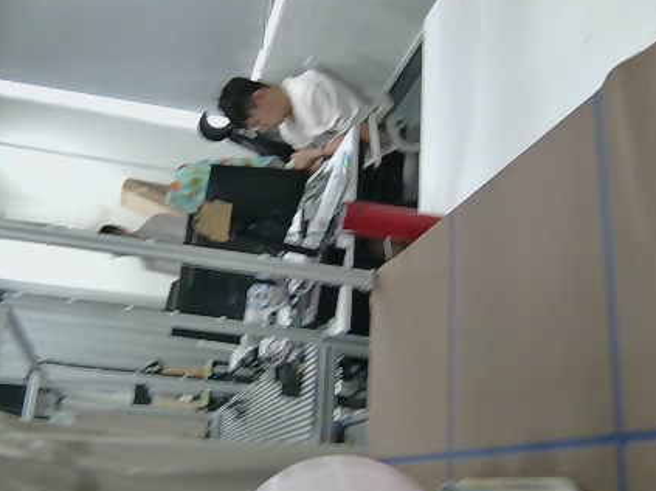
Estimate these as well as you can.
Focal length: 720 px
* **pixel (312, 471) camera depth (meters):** 0.18
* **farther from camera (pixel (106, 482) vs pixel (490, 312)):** pixel (106, 482)
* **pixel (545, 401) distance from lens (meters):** 0.88
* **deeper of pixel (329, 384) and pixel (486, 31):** pixel (329, 384)
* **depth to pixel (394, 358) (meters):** 1.40
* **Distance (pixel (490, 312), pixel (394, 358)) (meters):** 0.38
